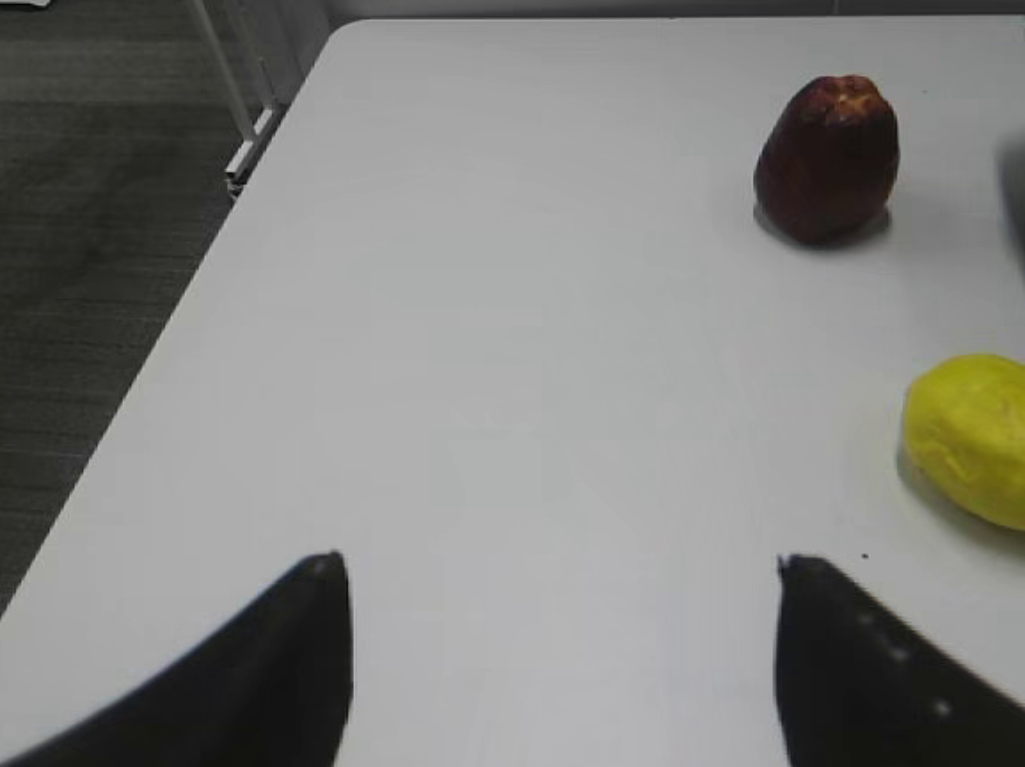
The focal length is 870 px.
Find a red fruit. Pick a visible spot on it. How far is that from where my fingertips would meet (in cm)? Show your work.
Where the fingertips would meet: pixel (558, 613), depth ≈ 12.0 cm
Red fruit: pixel (828, 158), depth ≈ 50.5 cm
Forward = object depth - fingertip depth = 50.5 - 12.0 = 38.5 cm
Right of the fingertips ≈ 16.2 cm
Down from the fingertips ≈ -16.1 cm
Straight-line distance = √(forward² + right² + down²) = √(38.5² + 16.2² + (-16.1)²) = 44.8 cm
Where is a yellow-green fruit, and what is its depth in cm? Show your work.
Position in the image: (1008, 442)
Edge pixels: (1007, 359), (1007, 526)
Size in the image = 526 - 359 = 167 px
Actual size ≈ 7.9 cm
Depth = focal length · actual size / size in the image = 870 · 7.9 / 167 = 41.2 cm
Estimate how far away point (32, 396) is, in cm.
158.2
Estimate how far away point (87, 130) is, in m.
2.075
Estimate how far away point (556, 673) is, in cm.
38.6
